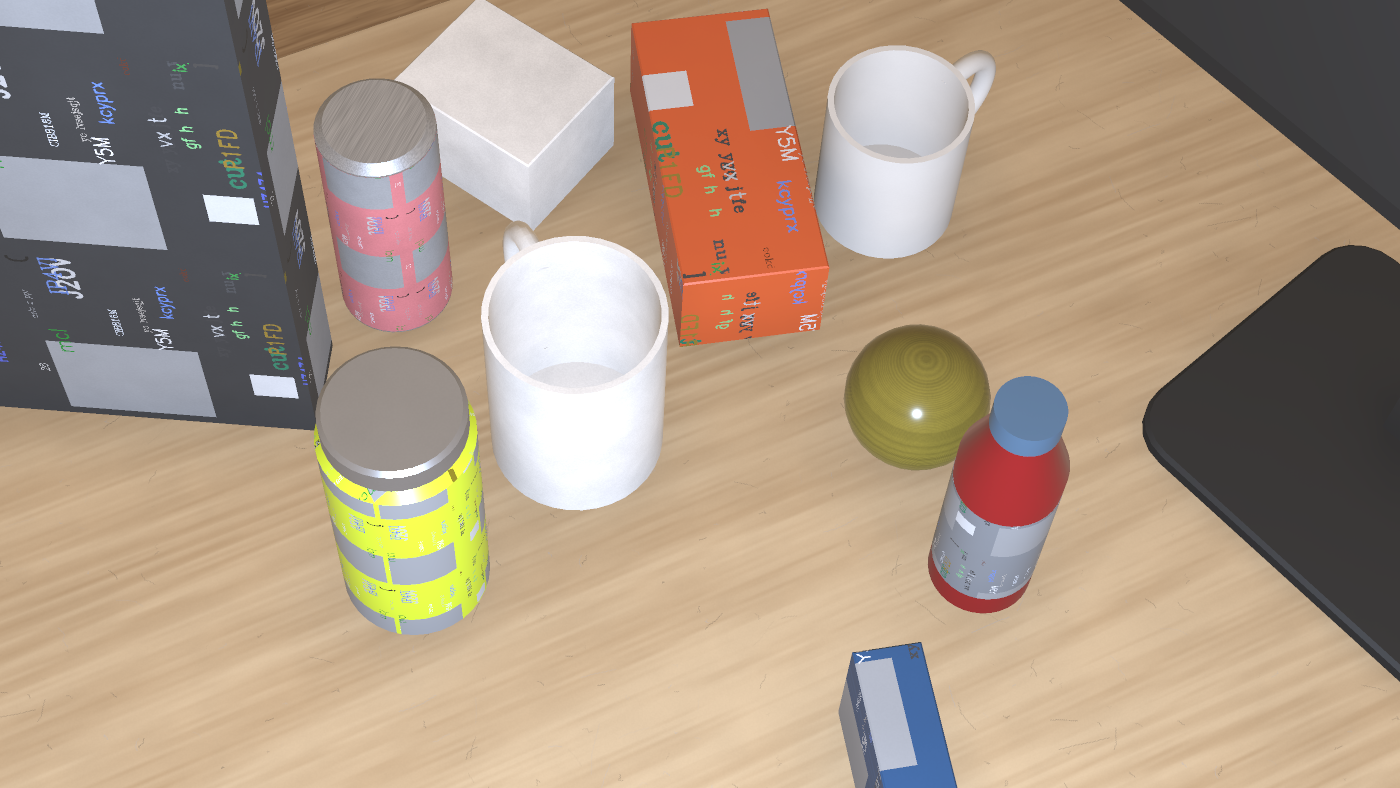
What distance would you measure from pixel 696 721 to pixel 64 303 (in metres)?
0.326

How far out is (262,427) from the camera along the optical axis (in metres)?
1.058

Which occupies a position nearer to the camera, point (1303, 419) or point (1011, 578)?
point (1011, 578)

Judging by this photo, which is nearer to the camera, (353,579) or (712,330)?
(353,579)

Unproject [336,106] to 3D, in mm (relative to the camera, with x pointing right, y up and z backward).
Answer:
(-157, 124, -986)

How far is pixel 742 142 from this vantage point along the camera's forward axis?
1.083m

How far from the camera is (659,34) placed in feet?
3.654

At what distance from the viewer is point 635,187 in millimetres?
1135

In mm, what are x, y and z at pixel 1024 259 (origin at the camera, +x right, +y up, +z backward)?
(160, 66, -1122)

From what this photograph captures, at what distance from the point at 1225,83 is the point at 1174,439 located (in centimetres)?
17.0

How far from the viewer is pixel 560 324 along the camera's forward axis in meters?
1.047

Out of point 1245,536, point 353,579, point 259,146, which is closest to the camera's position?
point 259,146

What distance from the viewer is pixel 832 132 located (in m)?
1.067

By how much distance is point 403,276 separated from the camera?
104.3 cm

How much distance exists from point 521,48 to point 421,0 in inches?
41.69

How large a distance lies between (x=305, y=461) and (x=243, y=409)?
0.121 ft

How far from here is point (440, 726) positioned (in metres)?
0.987

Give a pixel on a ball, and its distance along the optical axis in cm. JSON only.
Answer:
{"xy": [915, 396], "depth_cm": 100.7}
